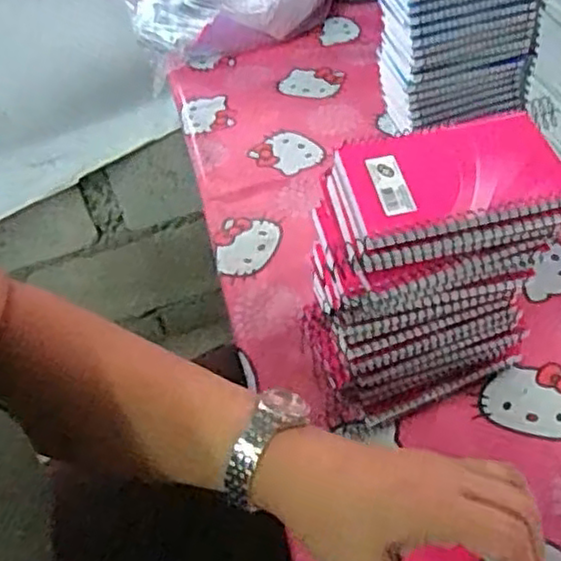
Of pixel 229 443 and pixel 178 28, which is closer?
pixel 229 443

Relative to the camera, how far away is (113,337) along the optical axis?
0.417 meters

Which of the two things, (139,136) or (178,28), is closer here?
(178,28)

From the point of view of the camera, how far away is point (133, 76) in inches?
43.62

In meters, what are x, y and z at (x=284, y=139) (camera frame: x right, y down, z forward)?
(0.005, -0.168, 0.813)

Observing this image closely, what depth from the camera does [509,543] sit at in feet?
1.064

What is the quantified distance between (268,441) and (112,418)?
0.296 ft

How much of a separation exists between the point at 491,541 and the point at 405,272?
0.157m

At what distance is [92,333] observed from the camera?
418 millimetres

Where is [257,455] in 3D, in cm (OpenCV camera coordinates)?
(-1.1, 9.0, 37.0)

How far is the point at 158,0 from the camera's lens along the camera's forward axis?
0.913 metres

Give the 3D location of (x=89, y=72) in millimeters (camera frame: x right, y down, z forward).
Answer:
(-306, -333, 1094)

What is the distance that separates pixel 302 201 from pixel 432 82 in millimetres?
184

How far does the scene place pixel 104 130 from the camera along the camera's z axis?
3.788ft

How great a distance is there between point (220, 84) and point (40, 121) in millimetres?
377

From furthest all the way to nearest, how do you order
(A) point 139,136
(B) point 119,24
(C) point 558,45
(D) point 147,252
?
(D) point 147,252 > (A) point 139,136 > (B) point 119,24 > (C) point 558,45

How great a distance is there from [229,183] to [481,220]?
41.1 centimetres

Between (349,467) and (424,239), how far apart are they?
136mm

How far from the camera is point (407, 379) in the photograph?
528 millimetres

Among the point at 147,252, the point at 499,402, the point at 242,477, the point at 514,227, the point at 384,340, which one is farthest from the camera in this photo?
the point at 147,252

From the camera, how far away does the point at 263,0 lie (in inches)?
35.28

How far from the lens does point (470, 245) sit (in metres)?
0.413
